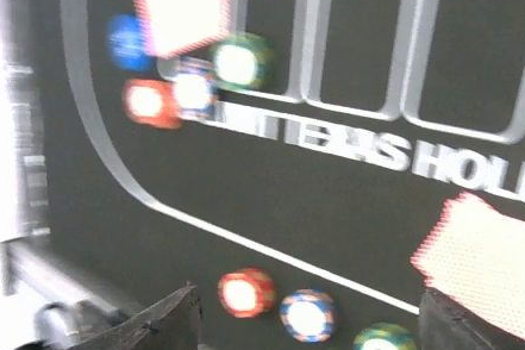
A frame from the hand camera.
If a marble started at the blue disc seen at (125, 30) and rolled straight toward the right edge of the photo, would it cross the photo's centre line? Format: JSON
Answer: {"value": "yes"}
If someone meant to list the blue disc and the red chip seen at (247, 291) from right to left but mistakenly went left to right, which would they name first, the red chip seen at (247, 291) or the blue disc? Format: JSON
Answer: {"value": "the blue disc"}
